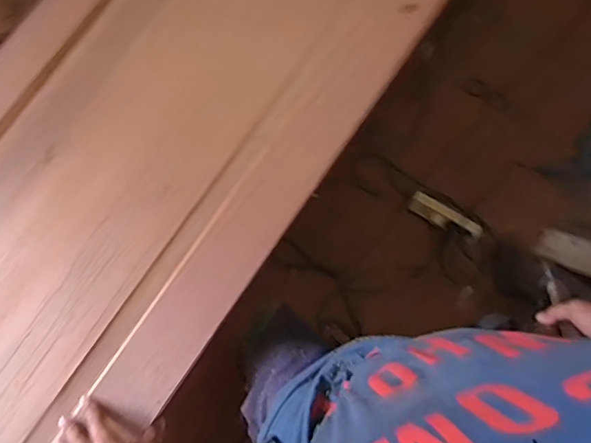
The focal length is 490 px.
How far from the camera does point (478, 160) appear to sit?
1675mm

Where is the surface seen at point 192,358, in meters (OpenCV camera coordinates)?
(-0.154, 0.201, 0.726)

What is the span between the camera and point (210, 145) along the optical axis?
80.7cm

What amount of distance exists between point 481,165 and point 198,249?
1.211 meters

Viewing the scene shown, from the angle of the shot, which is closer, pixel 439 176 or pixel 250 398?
pixel 250 398

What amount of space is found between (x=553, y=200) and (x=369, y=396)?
137.8 centimetres

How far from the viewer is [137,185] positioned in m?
0.795

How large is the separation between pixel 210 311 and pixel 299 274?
81.3 centimetres

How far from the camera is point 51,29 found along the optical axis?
85.5 centimetres

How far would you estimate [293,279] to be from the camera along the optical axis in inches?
60.55

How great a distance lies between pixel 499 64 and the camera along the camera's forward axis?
5.504 ft

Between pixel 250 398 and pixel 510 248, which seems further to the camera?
pixel 510 248

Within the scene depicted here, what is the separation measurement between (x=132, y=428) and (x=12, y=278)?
30.6cm

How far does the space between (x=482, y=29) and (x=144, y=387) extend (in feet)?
4.958

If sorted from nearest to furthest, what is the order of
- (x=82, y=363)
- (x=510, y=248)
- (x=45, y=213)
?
1. (x=82, y=363)
2. (x=45, y=213)
3. (x=510, y=248)

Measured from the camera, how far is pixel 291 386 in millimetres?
678

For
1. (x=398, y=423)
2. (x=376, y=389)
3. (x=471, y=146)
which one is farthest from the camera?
(x=471, y=146)

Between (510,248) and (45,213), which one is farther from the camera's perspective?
(510,248)

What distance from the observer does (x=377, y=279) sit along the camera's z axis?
154.6cm

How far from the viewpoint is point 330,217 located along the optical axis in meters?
1.560

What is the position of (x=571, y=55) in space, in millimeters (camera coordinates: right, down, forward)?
(829, -509, 1572)

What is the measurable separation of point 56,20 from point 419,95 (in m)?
1.196

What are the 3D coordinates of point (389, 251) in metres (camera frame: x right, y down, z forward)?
(0.278, 0.088, 1.546)
